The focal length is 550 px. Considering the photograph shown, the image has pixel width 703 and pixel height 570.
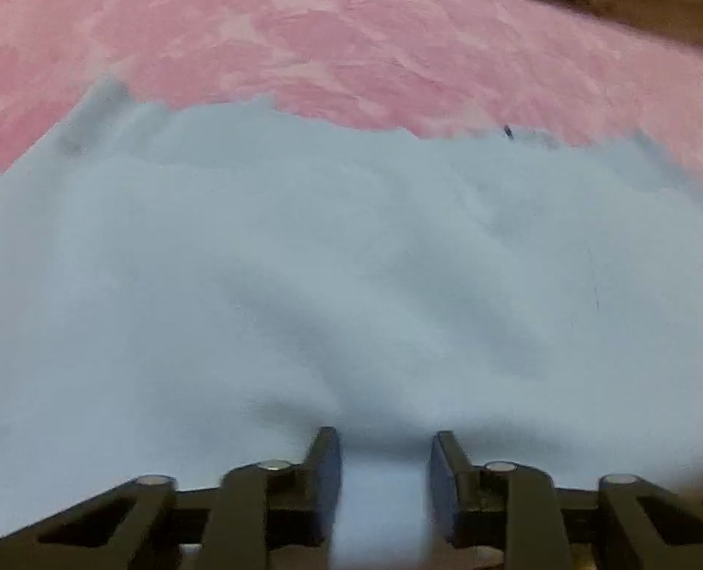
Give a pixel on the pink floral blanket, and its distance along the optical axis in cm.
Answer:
(321,31), 51.4 cm

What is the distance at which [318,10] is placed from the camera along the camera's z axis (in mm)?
556

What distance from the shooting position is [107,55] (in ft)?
1.37

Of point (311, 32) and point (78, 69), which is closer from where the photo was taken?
point (78, 69)

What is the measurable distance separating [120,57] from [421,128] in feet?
0.88

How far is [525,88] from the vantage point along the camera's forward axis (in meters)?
0.50

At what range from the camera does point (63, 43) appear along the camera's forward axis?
42.9 centimetres

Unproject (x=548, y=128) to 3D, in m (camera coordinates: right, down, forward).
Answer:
(0.170, -0.139, 0.441)

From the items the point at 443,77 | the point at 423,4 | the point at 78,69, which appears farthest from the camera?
the point at 423,4

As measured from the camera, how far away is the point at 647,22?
0.87m

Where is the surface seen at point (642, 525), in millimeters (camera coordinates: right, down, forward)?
(44, 37, 69)

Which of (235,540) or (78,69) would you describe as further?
(78,69)

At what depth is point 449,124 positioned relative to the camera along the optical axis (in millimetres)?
414

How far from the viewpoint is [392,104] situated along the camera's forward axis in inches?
16.54

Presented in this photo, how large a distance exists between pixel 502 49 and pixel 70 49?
46.4cm

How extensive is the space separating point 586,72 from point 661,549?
2.139 feet

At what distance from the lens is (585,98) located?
20.62 inches

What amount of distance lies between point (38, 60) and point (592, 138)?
1.672ft
